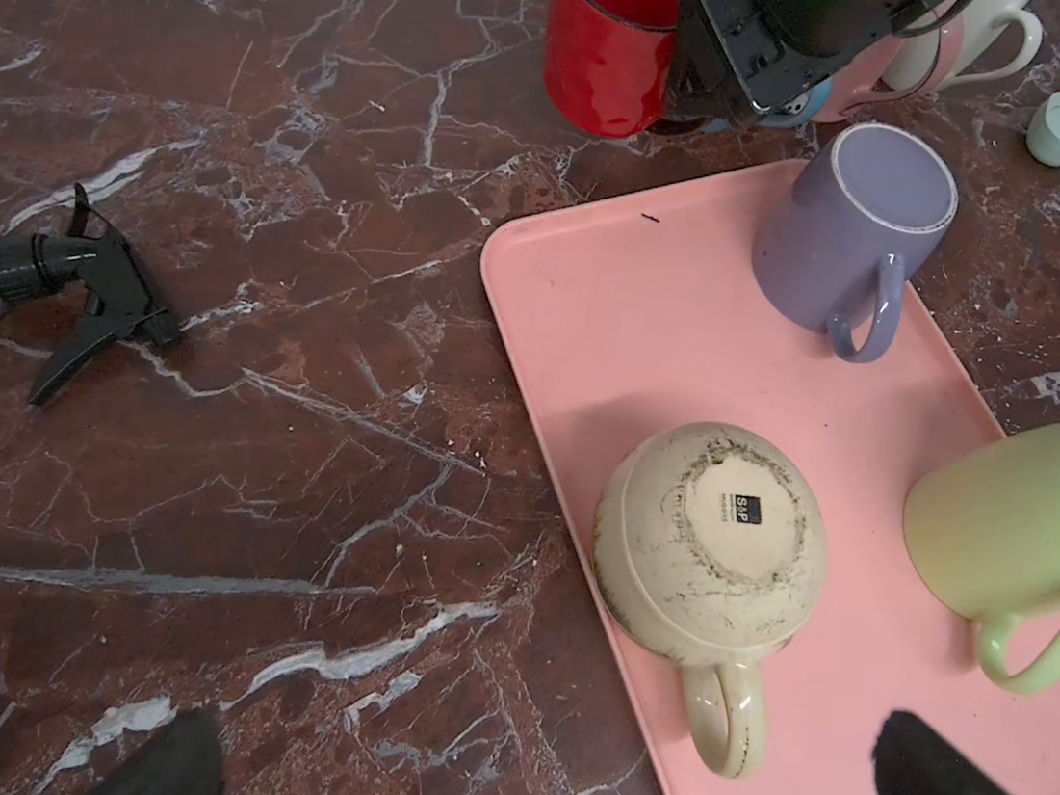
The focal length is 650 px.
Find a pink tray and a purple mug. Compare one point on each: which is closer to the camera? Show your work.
Pink tray: pixel (634, 329), depth: about 39.4 cm
Purple mug: pixel (851, 237), depth: about 35.2 cm
Comparison: 35.2 < 39.4
Closer: purple mug
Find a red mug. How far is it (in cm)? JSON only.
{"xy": [610, 37], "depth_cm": 33.3}
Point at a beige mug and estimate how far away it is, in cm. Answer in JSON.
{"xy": [710, 547], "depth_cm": 25.3}
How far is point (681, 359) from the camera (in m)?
0.390
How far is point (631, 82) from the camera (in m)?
0.359
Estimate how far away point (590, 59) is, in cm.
35.2
